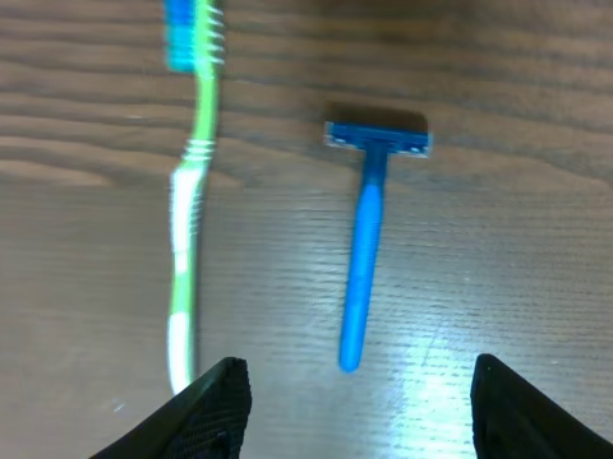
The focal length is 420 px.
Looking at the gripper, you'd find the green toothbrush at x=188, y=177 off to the left in this shot.
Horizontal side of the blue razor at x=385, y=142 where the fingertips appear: left
